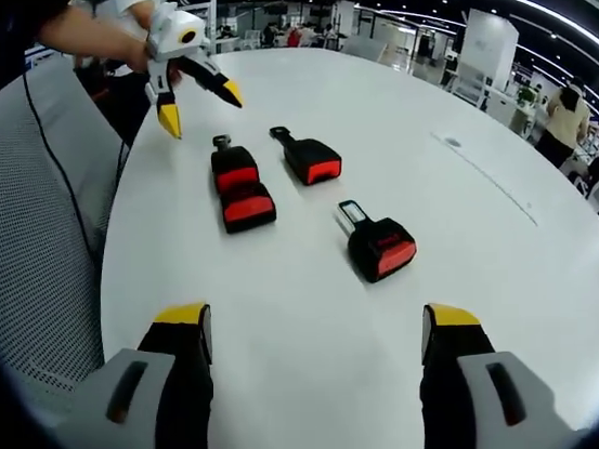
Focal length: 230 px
In this image, the depth of pixel (305, 32) is roughly 3.15 meters.
Given pixel (352, 266) and pixel (256, 66), the farther one from the lens is pixel (256, 66).
When pixel (251, 403) and pixel (291, 260) are compared by distance to the camera, the closer is pixel (251, 403).
The real-world distance between pixel (256, 66) and pixel (322, 342) is approximately 1.06 meters.
The depth at pixel (322, 342) is 0.15 meters.
In camera coordinates, pixel (381, 251) has a depth of 0.18 meters.
